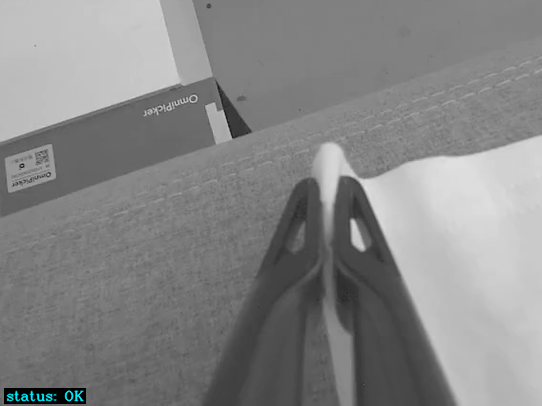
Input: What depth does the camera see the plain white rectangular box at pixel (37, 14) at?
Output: 41.4 centimetres
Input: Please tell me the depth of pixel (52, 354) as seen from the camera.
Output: 13.6 centimetres
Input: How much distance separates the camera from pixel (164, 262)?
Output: 13.8 centimetres
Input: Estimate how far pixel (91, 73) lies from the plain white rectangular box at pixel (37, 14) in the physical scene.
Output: 8.0 centimetres
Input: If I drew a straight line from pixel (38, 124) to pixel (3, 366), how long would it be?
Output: 31.3 centimetres
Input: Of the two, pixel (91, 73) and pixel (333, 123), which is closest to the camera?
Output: pixel (333, 123)
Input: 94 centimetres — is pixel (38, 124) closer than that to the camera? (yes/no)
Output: yes
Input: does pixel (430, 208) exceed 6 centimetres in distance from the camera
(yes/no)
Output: yes
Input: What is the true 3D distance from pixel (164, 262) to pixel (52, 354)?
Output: 3.8 centimetres
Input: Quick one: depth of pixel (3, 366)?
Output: 13.8 centimetres
